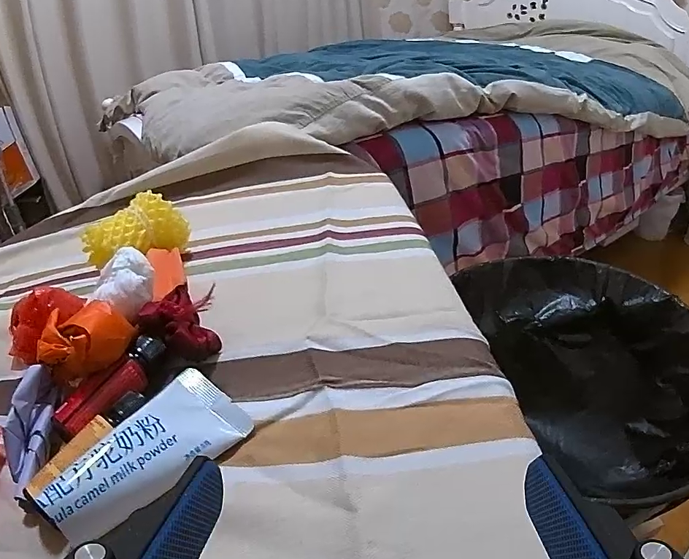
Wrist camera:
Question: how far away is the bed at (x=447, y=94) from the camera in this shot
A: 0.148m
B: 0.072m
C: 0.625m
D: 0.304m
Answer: C: 0.625m

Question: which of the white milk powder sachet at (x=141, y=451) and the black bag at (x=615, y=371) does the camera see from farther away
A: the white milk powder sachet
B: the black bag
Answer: B: the black bag

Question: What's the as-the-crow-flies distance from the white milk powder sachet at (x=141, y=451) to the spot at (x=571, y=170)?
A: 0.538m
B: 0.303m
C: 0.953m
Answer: C: 0.953m

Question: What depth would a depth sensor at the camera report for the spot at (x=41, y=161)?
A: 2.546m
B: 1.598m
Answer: B: 1.598m

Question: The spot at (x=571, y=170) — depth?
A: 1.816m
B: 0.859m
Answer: B: 0.859m

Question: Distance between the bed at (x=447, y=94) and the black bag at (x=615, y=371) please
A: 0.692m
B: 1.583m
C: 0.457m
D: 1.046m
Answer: C: 0.457m

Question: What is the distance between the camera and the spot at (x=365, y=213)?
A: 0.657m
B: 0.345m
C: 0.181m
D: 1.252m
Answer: B: 0.345m

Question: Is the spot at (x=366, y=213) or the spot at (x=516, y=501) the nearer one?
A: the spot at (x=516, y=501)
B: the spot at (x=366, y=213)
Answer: A: the spot at (x=516, y=501)

